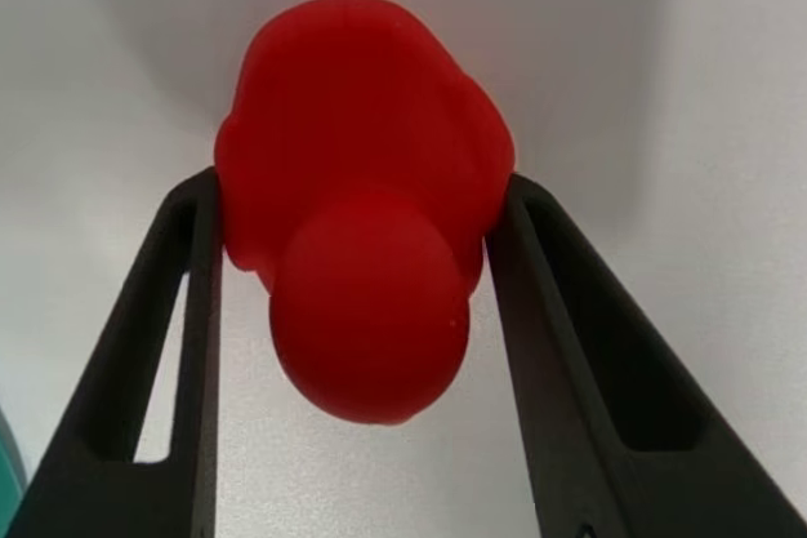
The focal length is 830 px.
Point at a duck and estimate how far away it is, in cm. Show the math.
Location: (365, 174)
Opposite edges: (301, 393), (404, 8)
Apparent size = √((404 − 301)² + (393 − 8)²) = 399 px
Real size ≈ 4.9 cm
Depth = focal length × real size ÷ apparent size = 830 × 4.9 ÷ 399 = 10.2 cm
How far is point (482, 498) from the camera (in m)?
0.157
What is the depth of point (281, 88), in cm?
10.2
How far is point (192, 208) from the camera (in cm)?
10.7
